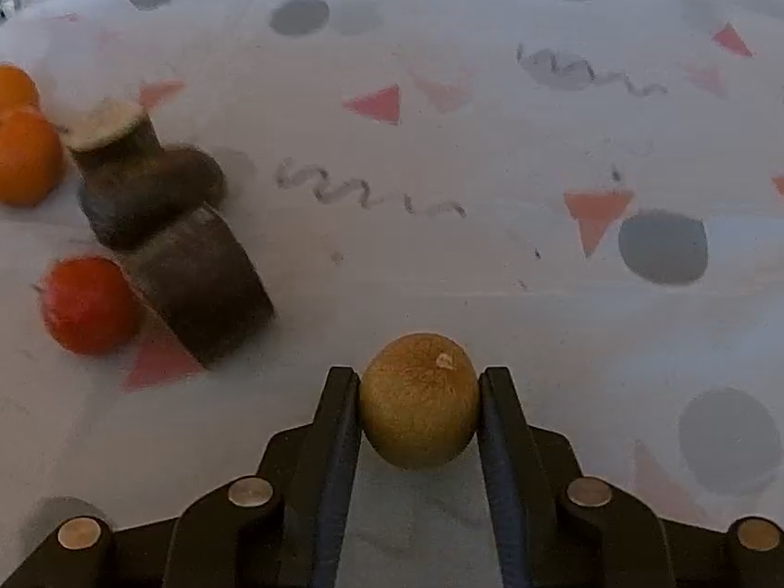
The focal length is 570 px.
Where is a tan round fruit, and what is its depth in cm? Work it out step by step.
Pixel: (416, 397)
Edges: (419, 333), (419, 469)
Size in the image = 469 − 333 = 136 px
Physical size ≈ 2.8 cm
Depth = focal length × physical size ÷ size in the image = 570 × 2.8 ÷ 136 = 11.7 cm
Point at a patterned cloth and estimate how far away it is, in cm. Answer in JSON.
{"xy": [730, 176], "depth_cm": 18.7}
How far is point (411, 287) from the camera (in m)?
0.161
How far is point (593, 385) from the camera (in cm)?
13.7
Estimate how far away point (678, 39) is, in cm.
24.7
